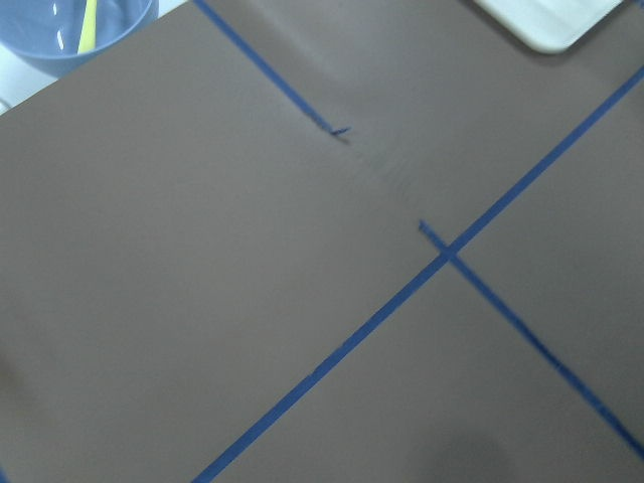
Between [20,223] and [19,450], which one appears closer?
[19,450]

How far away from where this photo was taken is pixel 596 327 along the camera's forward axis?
1.386 ft

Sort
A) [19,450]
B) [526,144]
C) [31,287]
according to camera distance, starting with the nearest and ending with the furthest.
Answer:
1. [19,450]
2. [31,287]
3. [526,144]

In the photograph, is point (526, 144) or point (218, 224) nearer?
point (218, 224)

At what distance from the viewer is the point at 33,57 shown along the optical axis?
0.498 meters

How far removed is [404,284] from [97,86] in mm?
370

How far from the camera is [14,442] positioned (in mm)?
375

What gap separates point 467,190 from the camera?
1.513 feet

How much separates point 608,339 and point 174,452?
0.387 m

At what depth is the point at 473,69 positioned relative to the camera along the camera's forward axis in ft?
1.664

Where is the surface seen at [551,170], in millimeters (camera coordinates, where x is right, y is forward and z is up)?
(231, 472, 74)

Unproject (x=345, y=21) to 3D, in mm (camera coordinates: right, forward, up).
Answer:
(26, 521, 248)

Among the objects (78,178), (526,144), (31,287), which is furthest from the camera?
(526,144)

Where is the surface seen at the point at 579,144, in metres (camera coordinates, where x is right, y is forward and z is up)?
(0.265, 0.483, 0.103)

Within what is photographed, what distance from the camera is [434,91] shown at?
1.629 feet

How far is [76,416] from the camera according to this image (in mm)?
383

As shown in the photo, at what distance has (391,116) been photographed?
48.5 cm

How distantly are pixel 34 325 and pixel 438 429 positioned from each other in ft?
1.168

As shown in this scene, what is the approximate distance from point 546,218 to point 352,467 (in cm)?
29.2

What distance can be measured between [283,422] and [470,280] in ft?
0.685

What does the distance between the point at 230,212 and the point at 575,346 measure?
336mm

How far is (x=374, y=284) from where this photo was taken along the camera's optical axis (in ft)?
1.403

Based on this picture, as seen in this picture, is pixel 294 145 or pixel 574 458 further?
pixel 294 145
